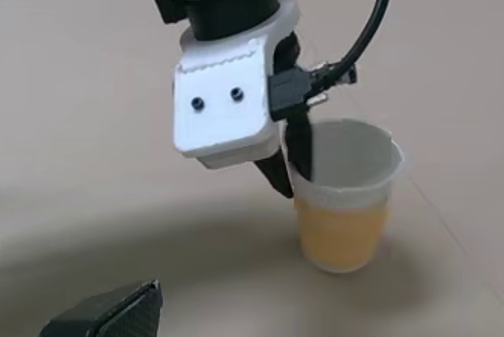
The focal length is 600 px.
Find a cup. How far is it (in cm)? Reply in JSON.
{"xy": [343, 197], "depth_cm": 36.6}
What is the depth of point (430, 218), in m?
0.481
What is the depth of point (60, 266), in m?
0.392
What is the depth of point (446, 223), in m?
0.482
